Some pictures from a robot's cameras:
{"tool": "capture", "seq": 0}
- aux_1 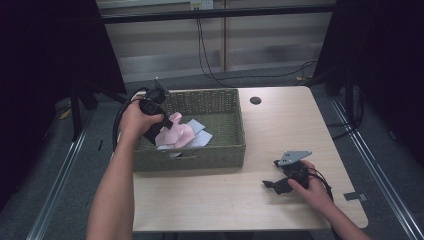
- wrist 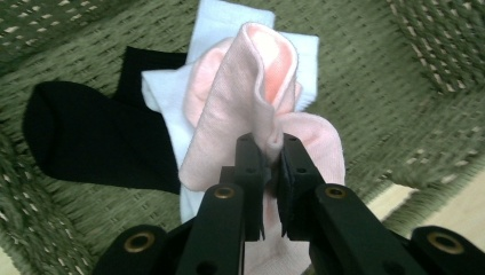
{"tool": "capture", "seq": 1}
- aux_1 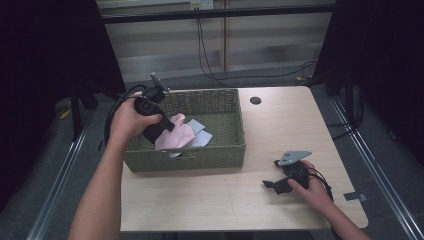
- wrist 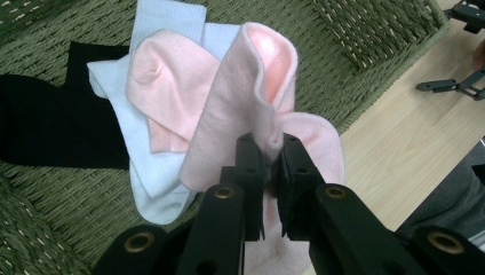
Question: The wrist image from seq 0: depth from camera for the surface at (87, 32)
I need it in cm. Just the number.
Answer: 21.4

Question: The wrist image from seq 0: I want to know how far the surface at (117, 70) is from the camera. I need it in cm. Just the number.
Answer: 21.7

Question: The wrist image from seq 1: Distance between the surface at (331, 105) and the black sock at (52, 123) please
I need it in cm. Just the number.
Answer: 26.7

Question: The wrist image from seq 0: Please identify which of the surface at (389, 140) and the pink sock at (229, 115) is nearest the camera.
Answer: pink sock at (229, 115)

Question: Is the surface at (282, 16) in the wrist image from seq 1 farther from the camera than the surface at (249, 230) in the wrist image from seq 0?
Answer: yep

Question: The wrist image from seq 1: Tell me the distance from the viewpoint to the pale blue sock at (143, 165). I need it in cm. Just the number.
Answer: 21.9

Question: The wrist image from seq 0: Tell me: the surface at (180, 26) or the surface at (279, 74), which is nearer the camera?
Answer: surface at (279, 74)

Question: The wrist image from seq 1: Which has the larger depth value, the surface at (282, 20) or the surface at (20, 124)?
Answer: surface at (282, 20)

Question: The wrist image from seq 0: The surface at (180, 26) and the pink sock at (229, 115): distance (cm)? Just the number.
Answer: 15.5

